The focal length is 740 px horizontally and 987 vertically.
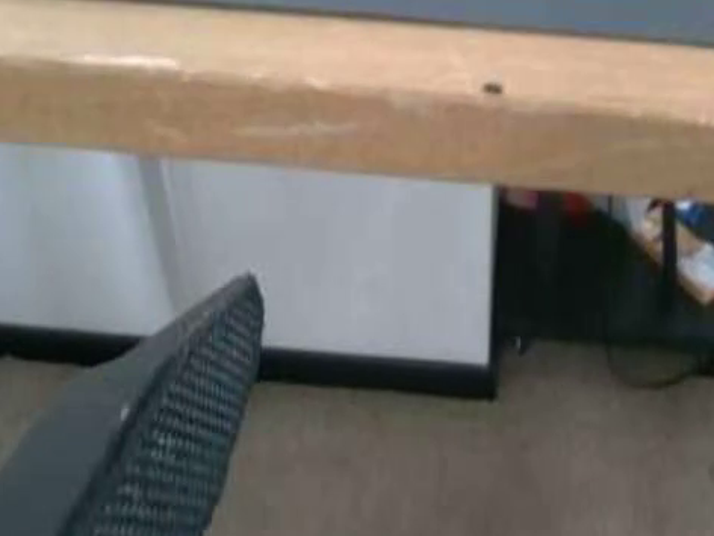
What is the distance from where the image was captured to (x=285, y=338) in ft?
3.984

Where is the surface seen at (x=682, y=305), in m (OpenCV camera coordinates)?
(0.547, 0.049, 1.165)

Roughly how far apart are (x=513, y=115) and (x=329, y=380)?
104.0 centimetres

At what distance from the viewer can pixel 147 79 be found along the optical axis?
227 mm

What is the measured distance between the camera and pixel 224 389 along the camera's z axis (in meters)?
0.115

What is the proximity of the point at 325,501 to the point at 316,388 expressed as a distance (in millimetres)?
178

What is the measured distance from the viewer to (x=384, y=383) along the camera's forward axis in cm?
120.4

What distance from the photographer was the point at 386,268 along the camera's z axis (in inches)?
43.75

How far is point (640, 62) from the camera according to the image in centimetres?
21.4

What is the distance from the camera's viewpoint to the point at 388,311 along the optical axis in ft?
3.763

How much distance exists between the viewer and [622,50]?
219mm

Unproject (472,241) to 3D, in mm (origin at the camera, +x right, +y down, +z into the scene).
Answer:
(170, -29, 1056)

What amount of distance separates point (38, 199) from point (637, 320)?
939 millimetres

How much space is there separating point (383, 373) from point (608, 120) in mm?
1011

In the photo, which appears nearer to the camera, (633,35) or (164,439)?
(164,439)

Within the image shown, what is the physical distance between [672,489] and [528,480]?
213 millimetres

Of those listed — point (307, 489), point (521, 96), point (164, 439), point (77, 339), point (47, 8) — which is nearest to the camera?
point (164, 439)

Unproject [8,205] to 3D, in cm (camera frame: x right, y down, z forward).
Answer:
(-51.4, -7.4, 122.1)

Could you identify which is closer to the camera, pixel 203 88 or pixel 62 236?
pixel 203 88

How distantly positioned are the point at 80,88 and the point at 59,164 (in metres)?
0.990

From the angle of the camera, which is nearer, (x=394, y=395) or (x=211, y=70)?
(x=211, y=70)

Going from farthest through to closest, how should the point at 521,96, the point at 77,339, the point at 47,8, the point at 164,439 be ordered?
the point at 77,339 → the point at 47,8 → the point at 521,96 → the point at 164,439

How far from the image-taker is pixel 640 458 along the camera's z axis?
42.34 inches
